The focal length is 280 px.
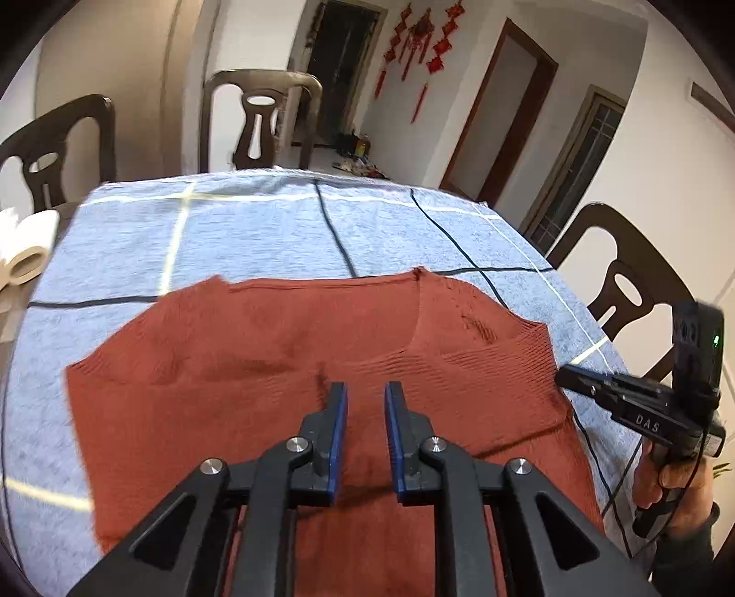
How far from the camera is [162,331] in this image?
15.5cm

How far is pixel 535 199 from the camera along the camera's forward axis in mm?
2278

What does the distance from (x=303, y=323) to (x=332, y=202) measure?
20.3 cm

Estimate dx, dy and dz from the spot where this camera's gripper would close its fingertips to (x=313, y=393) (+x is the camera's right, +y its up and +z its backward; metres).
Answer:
(-0.030, -0.012, -0.034)

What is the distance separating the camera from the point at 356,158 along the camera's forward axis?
105.43 inches

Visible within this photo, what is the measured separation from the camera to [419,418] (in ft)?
0.31

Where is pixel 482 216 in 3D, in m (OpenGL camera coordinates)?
(0.224, 0.188, -0.478)

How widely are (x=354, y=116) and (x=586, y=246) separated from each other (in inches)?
127.40

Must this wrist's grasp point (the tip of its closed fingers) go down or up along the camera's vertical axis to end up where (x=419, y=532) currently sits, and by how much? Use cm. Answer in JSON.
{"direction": "down", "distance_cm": 8.4}

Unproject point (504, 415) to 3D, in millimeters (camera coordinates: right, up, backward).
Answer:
(107, -75, -188)

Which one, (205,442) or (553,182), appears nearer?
(205,442)

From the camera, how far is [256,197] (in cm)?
30.4

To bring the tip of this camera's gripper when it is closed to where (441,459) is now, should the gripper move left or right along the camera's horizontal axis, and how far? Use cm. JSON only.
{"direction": "right", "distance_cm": 2.2}

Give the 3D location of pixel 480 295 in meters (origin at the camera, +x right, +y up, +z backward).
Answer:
(0.122, 0.022, -0.278)

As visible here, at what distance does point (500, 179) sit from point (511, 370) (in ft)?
9.77

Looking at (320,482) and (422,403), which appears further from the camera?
(422,403)

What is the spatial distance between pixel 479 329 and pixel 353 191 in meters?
0.26

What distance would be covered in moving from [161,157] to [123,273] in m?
0.76

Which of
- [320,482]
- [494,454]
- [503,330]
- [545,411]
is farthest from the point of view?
[503,330]

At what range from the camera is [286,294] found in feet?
0.70

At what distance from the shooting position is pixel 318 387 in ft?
0.55

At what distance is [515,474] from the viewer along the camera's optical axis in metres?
0.06

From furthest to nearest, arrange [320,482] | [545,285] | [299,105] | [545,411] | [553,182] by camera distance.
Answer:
[299,105]
[553,182]
[545,285]
[545,411]
[320,482]

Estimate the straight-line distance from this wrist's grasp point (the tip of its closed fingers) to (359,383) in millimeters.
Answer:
50

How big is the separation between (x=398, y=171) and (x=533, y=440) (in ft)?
8.73

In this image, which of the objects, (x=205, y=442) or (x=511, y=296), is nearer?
(x=205, y=442)

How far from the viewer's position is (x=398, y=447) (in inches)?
3.15
